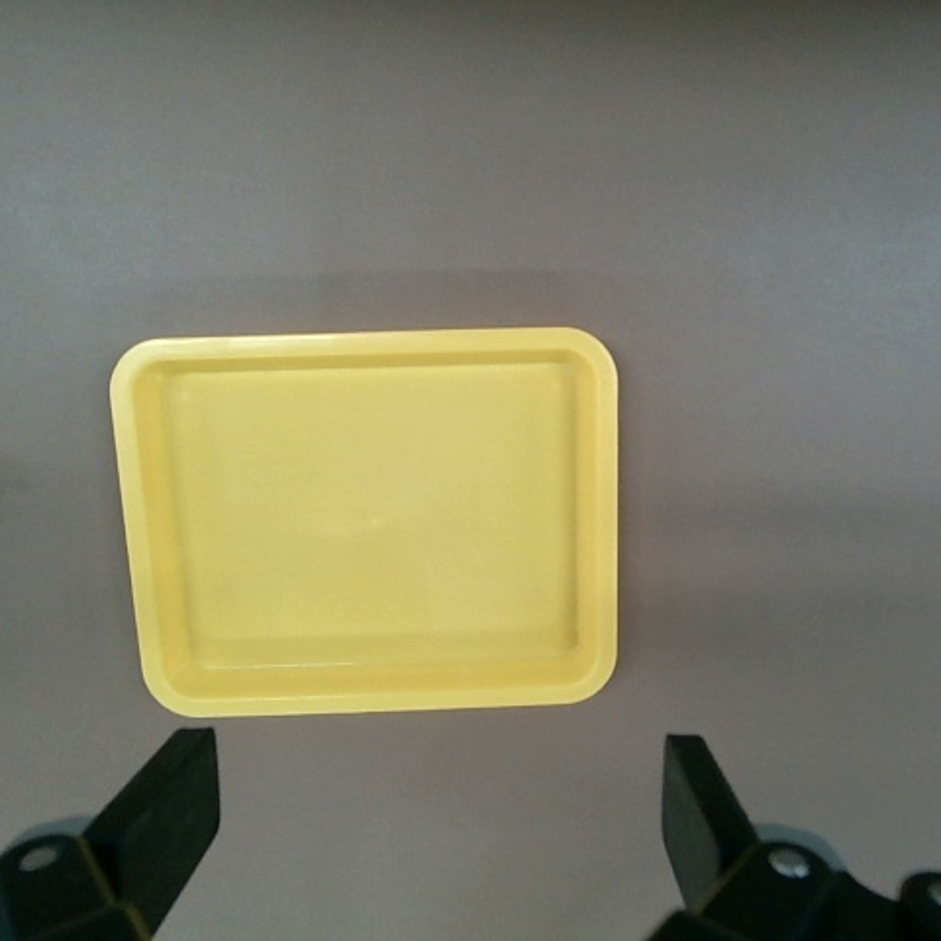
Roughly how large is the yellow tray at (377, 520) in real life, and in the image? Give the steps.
Actual span: about 33.4 cm
Opposite edges: (125, 529), (617, 515)
Span in pixels = sqrt((617 - 125)^2 + (529 - 515)^2) = 492 px
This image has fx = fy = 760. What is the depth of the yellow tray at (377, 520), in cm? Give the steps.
Depth = focal length * actual span / span in pixels = 760 * 33.4 / 492 = 51.6 cm
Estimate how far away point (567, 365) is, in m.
0.526
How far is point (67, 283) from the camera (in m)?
0.507
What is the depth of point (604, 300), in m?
0.521
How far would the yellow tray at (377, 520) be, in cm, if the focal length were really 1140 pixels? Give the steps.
Depth = focal length * actual span / span in pixels = 1140 * 33.4 / 492 = 77.4 cm
